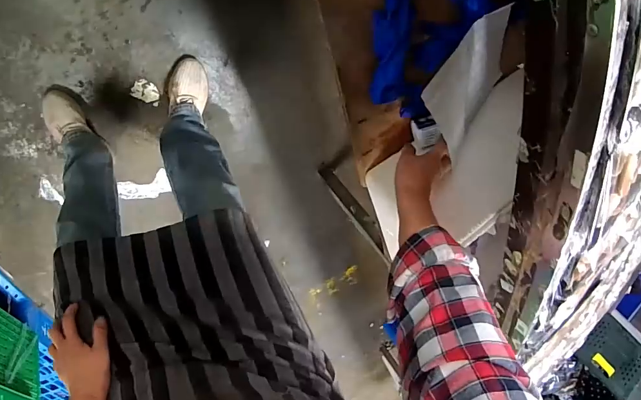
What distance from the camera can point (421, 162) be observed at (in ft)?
1.71

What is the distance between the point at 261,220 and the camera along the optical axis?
121.7 centimetres

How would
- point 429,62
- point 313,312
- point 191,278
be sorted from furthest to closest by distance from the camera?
point 313,312 → point 429,62 → point 191,278

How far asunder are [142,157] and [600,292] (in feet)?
3.46

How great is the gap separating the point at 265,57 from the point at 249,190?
38.1 cm

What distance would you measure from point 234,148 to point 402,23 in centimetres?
62.0

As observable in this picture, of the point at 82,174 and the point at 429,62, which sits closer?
the point at 429,62

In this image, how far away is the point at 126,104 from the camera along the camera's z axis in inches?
32.73

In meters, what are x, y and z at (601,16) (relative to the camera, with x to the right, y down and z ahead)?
(0.162, -0.099, 0.166)

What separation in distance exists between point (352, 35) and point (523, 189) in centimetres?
31.7

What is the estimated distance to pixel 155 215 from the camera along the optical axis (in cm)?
102.9

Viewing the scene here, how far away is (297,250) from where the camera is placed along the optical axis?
1.38 metres

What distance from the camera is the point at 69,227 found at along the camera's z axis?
551mm

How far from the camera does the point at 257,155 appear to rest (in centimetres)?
107.8

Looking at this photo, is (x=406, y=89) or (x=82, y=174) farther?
(x=82, y=174)

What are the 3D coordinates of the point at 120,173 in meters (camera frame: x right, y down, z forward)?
(-0.515, -0.060, 0.936)

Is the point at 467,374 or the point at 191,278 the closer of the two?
the point at 467,374

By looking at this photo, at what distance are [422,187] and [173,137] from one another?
0.54 m

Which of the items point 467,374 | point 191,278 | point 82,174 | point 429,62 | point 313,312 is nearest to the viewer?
point 467,374

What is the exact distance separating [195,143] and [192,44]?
0.24m

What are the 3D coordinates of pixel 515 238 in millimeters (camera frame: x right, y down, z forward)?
(203, 44, 380)

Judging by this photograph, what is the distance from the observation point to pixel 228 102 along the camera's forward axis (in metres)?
0.93

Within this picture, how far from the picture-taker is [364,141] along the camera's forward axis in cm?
63.3
